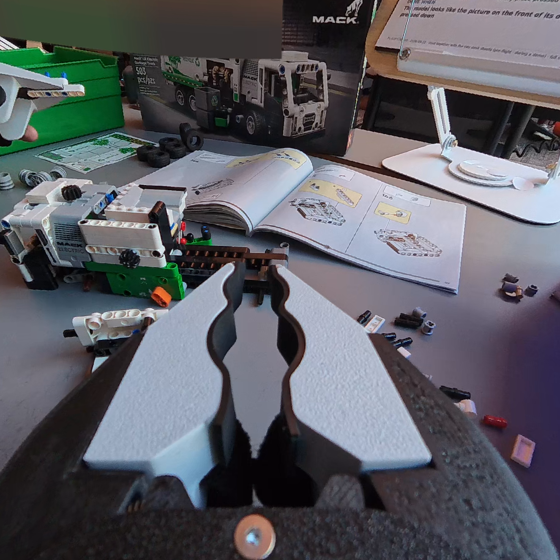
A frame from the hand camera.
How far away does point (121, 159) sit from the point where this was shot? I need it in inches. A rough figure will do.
20 in
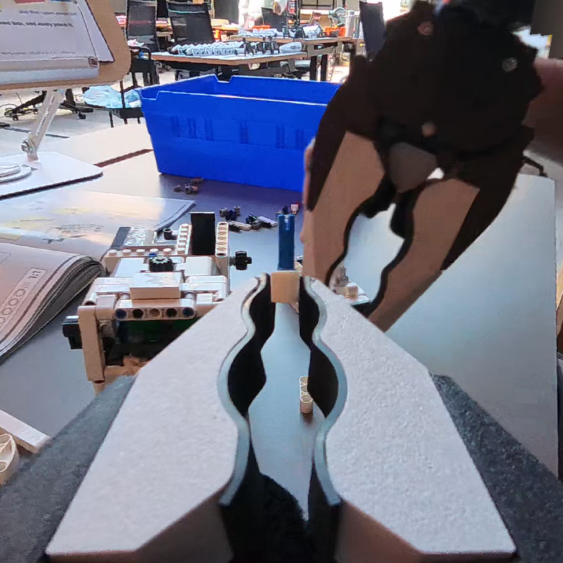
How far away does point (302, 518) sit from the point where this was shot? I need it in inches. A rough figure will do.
7 in
